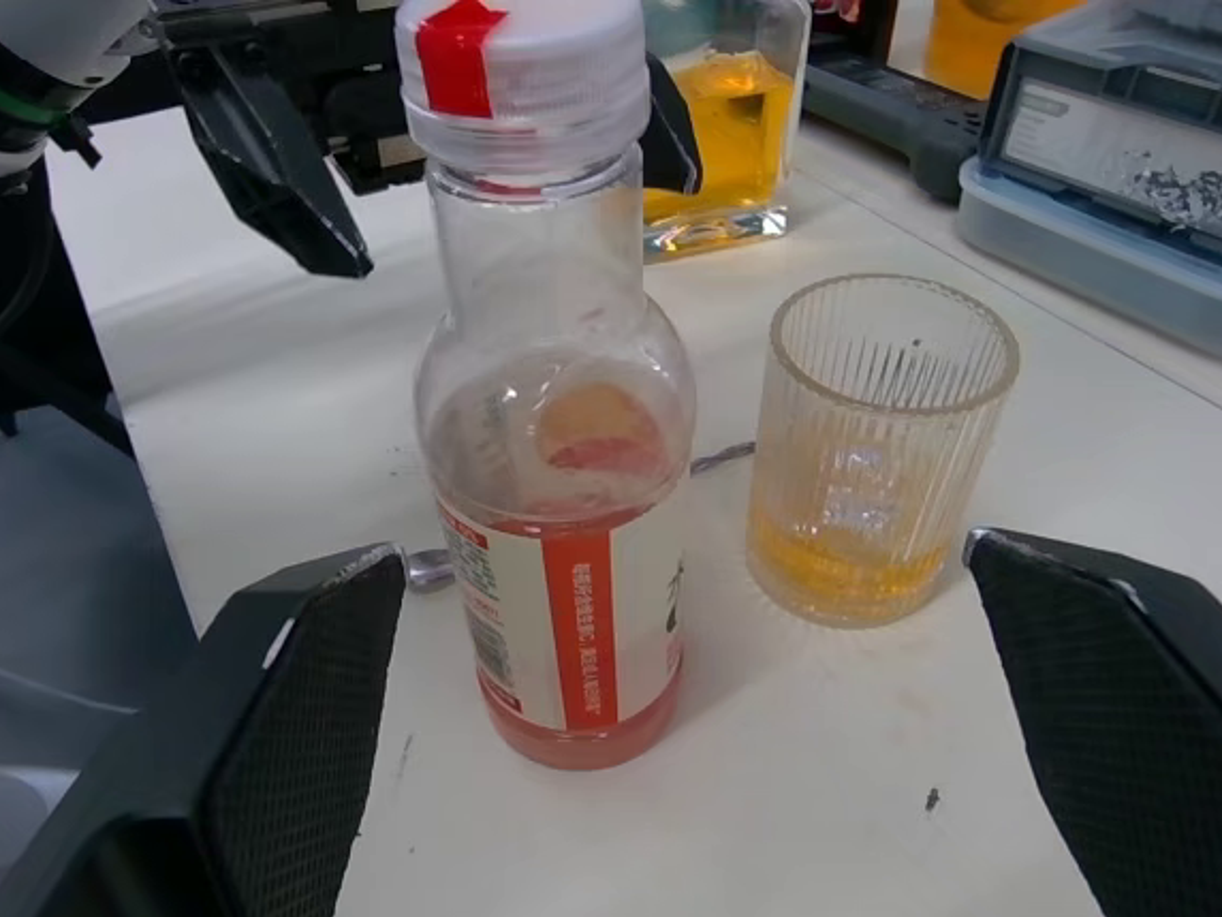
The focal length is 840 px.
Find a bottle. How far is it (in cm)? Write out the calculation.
Location: (554, 385)
Opposite edges: (415, 388), (690, 375)
Size in pixels = sqrt((690 - 415)^2 + (388 - 375)^2) = 275 px
True size: about 5.7 cm
Distance from the camera = focal length * true size / size in pixels = 840 * 5.7 / 275 = 17.4 cm
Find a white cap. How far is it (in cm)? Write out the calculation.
Location: (520, 86)
Opposite edges: (402, 87), (648, 87)
Size in pixels = 648 - 402 = 246 px
True size: about 3.8 cm
Distance from the camera = focal length * true size / size in pixels = 840 * 3.8 / 246 = 13.0 cm
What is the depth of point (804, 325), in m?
0.259
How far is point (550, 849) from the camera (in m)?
0.226
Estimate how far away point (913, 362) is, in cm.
26.2
